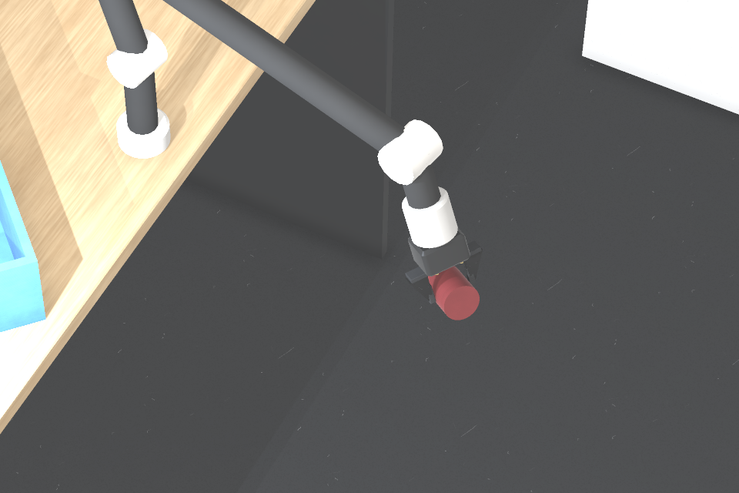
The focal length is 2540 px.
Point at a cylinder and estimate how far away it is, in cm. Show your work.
Pixel: (454, 293)
Edges: (438, 274), (470, 313)
Span in the image = sqrt((470 - 438)^2 + (313 - 274)^2) = 50 px
Actual span: about 6.3 cm
Depth = focal length * actual span / span in the image = 2540 * 6.3 / 50 = 320.0 cm
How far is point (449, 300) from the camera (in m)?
3.14
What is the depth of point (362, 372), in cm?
426.3
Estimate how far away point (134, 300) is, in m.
4.35
